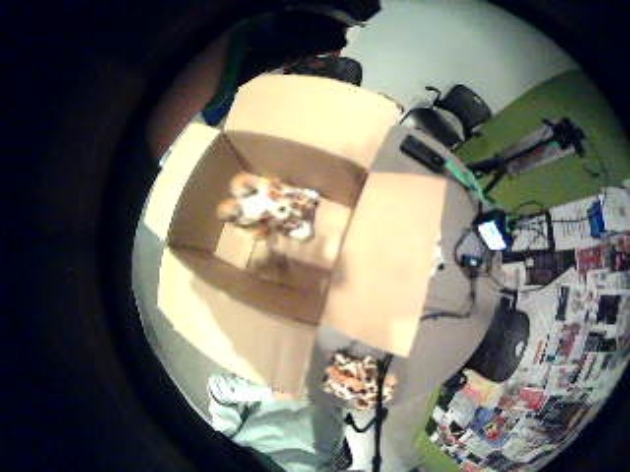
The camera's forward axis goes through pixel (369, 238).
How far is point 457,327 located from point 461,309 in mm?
56

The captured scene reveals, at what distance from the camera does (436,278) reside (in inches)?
15.22

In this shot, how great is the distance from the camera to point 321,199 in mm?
350

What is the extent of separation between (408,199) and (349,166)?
3.83 inches

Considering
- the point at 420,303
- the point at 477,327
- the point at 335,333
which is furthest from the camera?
the point at 477,327

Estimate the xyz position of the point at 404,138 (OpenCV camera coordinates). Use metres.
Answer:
(0.113, -0.321, 0.448)

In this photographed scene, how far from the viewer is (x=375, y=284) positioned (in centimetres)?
15.2

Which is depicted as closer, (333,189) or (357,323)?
(357,323)

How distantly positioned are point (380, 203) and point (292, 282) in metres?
0.25

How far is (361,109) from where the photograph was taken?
17.8 centimetres

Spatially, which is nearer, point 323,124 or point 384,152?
point 323,124

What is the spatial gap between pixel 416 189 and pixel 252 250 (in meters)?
0.34

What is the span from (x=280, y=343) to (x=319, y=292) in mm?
173

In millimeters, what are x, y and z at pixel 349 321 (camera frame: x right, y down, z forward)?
(-20, 83, 145)

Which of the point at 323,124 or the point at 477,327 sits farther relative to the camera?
the point at 477,327

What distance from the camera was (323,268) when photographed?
0.33 m

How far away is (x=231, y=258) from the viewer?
10.66 inches

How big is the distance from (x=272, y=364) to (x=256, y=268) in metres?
0.22

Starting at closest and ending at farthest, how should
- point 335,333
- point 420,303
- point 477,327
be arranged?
point 420,303, point 335,333, point 477,327

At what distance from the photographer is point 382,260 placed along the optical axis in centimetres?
15.9

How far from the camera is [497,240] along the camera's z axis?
1.311 ft

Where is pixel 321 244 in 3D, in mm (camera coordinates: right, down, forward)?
(-101, 15, 334)

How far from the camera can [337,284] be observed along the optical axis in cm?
16.5
